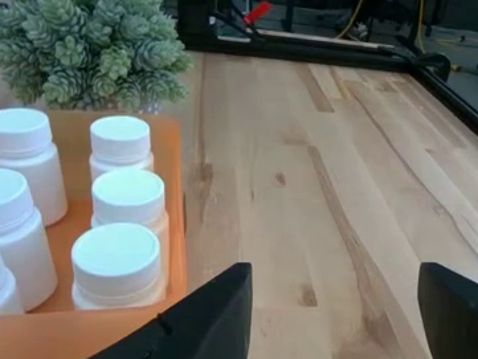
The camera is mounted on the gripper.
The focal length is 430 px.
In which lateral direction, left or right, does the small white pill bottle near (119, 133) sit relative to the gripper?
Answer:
left
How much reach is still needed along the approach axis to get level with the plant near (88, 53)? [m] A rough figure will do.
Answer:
0.24
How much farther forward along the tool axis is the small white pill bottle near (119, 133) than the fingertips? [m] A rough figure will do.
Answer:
0.14
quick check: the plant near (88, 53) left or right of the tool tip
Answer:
left
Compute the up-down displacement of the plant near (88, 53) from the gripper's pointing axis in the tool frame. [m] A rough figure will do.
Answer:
up 0.05
